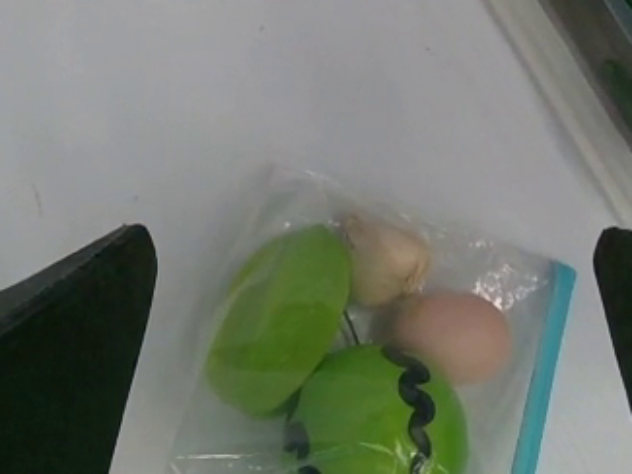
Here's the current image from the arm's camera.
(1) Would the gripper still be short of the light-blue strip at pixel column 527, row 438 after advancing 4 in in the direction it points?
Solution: No
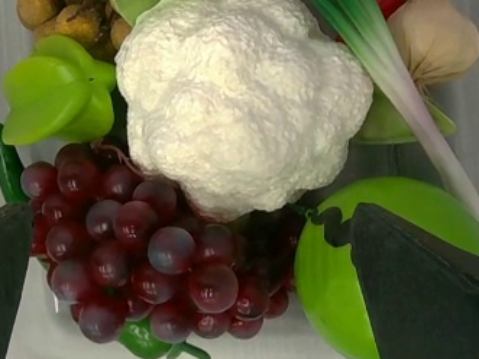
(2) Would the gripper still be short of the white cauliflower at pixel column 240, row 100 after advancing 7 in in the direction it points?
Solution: No
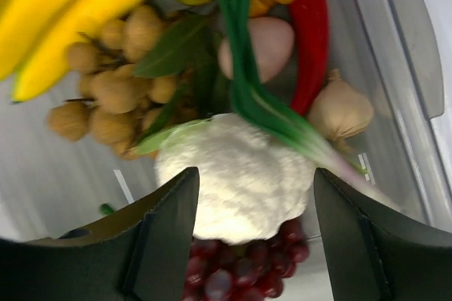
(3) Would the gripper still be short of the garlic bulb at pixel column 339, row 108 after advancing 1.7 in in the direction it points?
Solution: Yes
